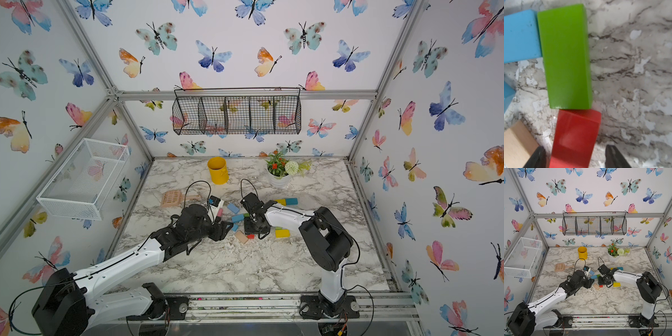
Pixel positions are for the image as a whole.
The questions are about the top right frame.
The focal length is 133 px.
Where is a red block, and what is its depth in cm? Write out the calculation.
Pixel: (575, 131)
Endpoints: (553, 144), (592, 152)
Size in pixels = sqrt((592 - 553)^2 + (152 - 144)^2) = 40 px
True size ≈ 2.8 cm
Depth = focal length * true size / size in pixels = 133 * 2.8 / 40 = 9.3 cm
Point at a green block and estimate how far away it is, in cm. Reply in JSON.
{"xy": [565, 55], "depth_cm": 8.3}
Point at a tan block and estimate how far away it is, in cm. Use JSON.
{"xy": [513, 144], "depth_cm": 10.9}
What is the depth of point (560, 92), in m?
0.089
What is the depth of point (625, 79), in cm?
9.2
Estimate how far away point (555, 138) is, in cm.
9.5
